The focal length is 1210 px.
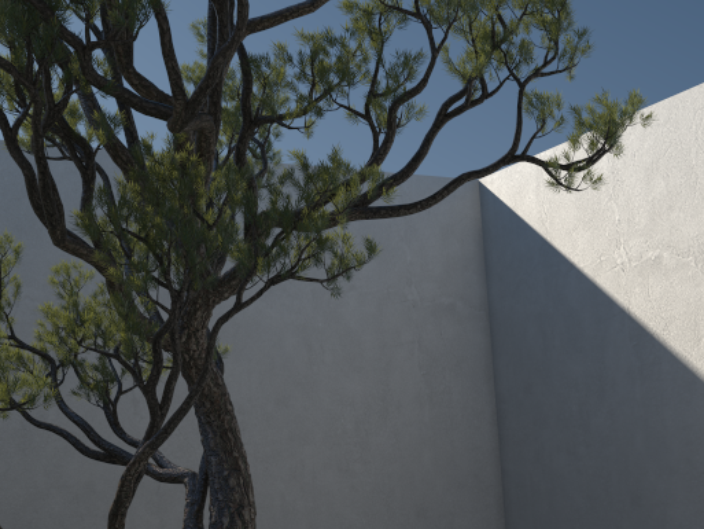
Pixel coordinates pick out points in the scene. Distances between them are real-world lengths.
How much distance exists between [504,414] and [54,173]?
121 inches

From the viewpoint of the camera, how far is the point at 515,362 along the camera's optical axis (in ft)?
24.9

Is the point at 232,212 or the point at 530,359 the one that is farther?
the point at 530,359

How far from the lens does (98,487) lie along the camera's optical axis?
21.0 feet

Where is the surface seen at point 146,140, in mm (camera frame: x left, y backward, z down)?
(526, -3222, -311)

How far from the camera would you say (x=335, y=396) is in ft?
23.6

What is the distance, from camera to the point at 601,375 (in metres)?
6.87

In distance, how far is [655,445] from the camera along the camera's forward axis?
6.46 metres

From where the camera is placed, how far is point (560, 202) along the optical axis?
286 inches

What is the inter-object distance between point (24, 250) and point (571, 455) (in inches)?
129

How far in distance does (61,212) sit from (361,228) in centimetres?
433

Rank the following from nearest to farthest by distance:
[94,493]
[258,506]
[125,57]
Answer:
[125,57]
[94,493]
[258,506]

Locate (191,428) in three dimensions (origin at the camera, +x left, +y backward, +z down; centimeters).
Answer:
(89, -672, 90)

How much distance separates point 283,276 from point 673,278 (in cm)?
386

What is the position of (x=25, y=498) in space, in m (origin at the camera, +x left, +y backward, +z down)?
(1.67, -6.21, 1.19)

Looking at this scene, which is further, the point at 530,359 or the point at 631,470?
the point at 530,359

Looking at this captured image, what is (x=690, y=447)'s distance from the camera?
245 inches

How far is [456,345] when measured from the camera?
7682mm

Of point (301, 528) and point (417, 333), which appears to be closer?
point (301, 528)

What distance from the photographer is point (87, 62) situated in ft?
9.67

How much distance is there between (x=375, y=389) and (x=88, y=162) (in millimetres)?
4068

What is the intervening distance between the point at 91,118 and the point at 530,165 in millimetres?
4291

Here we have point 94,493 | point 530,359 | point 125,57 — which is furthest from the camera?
point 530,359
